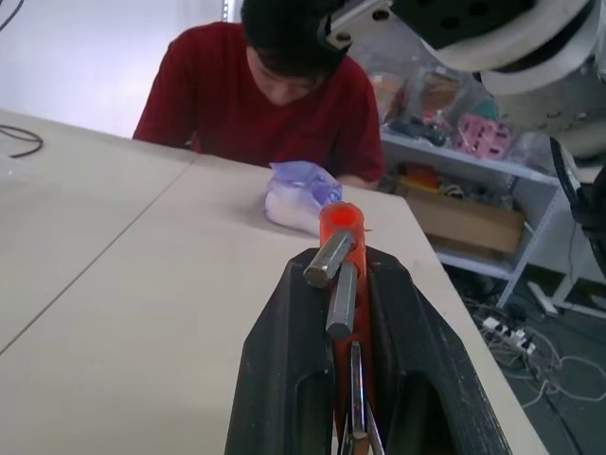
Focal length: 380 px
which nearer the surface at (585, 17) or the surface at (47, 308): the surface at (585, 17)
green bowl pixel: no green bowl in this image
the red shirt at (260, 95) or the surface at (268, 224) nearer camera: the surface at (268, 224)
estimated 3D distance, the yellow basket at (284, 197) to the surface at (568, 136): not in frame
